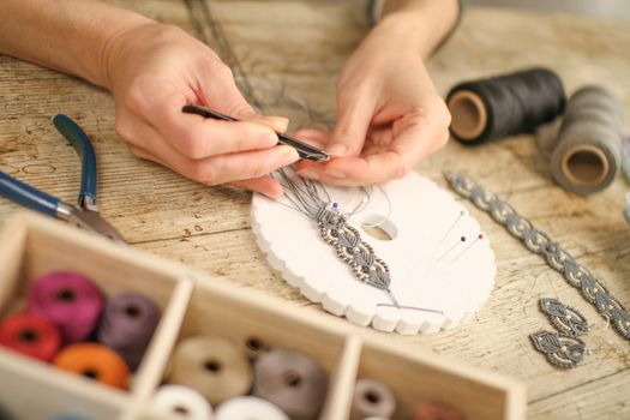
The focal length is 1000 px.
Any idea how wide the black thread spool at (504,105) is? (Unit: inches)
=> About 1.8 inches
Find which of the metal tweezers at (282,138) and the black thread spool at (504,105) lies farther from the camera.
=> The black thread spool
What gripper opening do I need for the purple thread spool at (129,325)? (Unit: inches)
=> About 1.5 inches
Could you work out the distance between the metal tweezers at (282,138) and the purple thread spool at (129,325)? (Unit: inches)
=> About 7.1 inches
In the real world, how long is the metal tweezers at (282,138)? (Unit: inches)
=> About 3.8 inches
